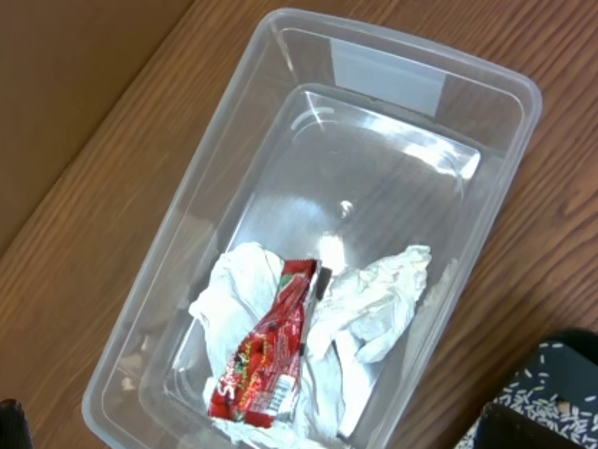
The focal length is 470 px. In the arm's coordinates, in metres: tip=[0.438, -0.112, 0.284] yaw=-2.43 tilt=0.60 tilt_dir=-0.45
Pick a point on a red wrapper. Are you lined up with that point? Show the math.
Red wrapper: pixel (255, 393)
Where the gripper would land if lowered straight down: (344, 344)
Gap right in the picture ≈ -0.063 m
Gap up in the picture ≈ -0.035 m
Picture right, in the arm's axes = (cos(yaw), sin(yaw)) = (cos(-2.43), sin(-2.43)) = (-0.757, -0.653)
Picture up, in the arm's axes = (-sin(yaw), cos(yaw)) = (0.653, -0.757)
Move = gap right · picture right + gap up · picture up = -0.063 · (-0.757, -0.653) + (-0.035) · (0.653, -0.757) = (0.025, 0.068) m
Target = tip + move = (0.438, -0.112) + (0.025, 0.068) = (0.463, -0.044) m
Distance to move = √(0.025² + 0.068²) = 0.072 m
Lined up (within 0.02 m)? 0.072 ≥ 0.02, so no
